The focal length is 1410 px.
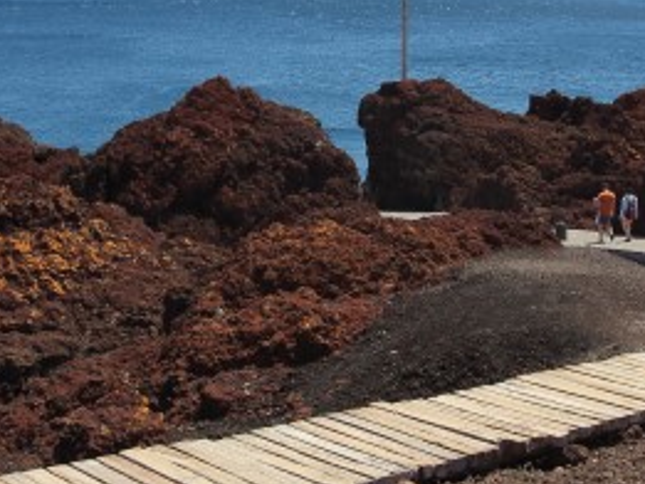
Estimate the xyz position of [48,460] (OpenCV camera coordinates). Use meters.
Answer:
(-2.00, 1.60, 10.28)

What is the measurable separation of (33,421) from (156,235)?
3.86 m

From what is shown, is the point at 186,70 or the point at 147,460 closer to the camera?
the point at 147,460

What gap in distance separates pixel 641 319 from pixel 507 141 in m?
12.7

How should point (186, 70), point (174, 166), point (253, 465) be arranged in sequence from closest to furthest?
point (253, 465) → point (174, 166) → point (186, 70)

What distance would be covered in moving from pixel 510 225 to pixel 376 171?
35.1ft

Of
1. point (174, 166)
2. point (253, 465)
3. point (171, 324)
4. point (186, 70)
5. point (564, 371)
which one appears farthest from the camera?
point (186, 70)

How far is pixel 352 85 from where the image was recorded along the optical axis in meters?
66.0

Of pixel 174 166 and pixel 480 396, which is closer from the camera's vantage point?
pixel 480 396

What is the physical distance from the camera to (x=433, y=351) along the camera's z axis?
10.9 metres

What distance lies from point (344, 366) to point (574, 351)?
177cm

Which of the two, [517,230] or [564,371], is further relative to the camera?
[517,230]

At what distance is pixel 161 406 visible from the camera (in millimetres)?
10936

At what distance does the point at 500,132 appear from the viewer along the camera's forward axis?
24.3 m

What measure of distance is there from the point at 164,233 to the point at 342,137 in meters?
33.0

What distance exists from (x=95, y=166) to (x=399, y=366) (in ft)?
19.4

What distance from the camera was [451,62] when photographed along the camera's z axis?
79.9 m

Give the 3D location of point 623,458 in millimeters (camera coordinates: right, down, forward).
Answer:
(1863, 1336, 8720)

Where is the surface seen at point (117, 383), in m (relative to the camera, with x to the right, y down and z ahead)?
(-1.65, 1.15, 11.36)

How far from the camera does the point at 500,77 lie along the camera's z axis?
2798 inches

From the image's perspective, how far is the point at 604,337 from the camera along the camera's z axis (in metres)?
11.0

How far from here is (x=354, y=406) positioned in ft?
33.8

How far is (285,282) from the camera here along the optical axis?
42.0 ft
